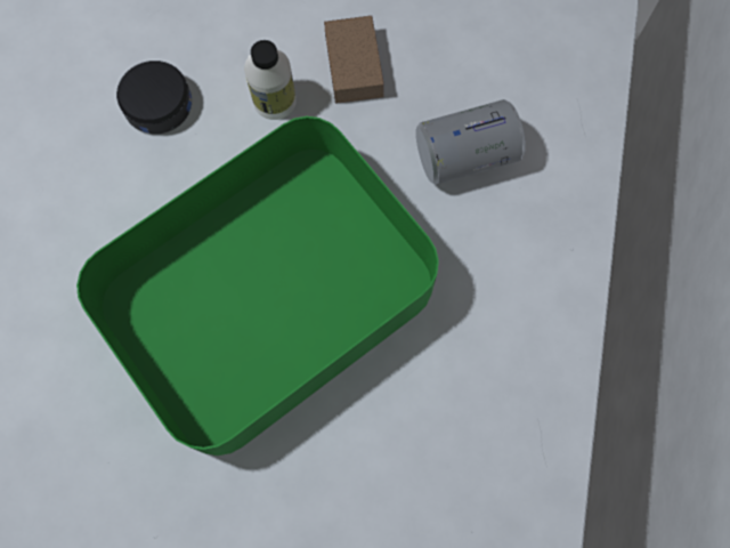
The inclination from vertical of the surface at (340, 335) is 90 degrees.
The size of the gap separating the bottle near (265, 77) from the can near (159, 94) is 74mm.
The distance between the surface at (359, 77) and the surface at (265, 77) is 124mm.
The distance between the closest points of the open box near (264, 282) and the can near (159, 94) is 112mm.
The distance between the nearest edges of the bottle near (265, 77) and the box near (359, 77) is 46mm.
